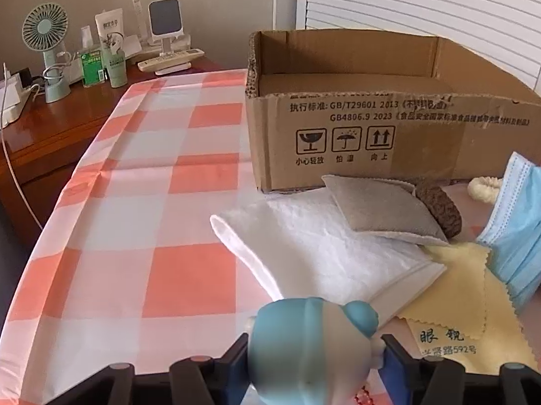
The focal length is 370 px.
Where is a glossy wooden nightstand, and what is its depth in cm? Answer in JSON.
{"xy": [49, 134], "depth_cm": 44.5}
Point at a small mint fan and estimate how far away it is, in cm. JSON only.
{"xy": [44, 50], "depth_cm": 48.1}
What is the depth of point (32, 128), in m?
0.465
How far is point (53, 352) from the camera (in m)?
0.157
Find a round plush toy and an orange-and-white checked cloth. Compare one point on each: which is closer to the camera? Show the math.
Round plush toy: at (310, 362), depth ≈ 10.7 cm
Orange-and-white checked cloth: at (134, 238), depth ≈ 22.1 cm
Comparison: 10.7 < 22.1
Closer: round plush toy
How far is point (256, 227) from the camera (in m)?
0.204
